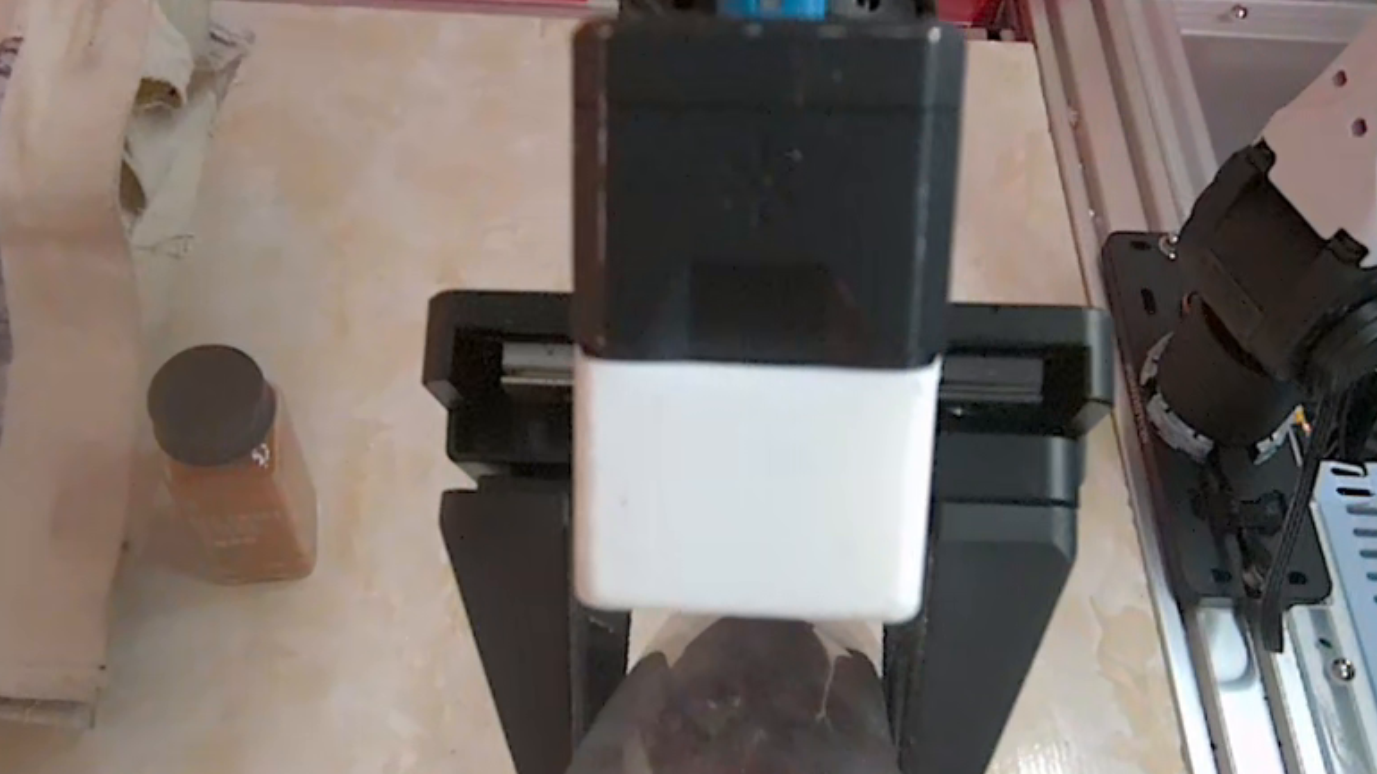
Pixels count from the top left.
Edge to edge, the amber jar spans 0.047 meters.
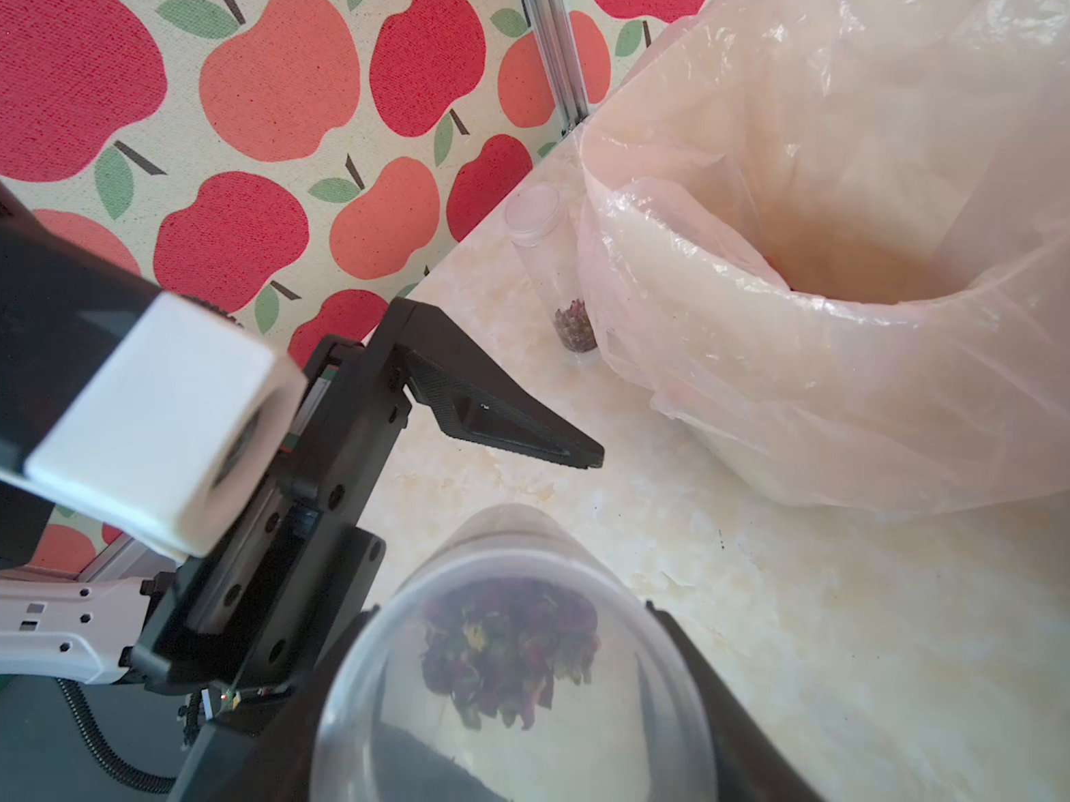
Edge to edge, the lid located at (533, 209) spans 0.052 meters.
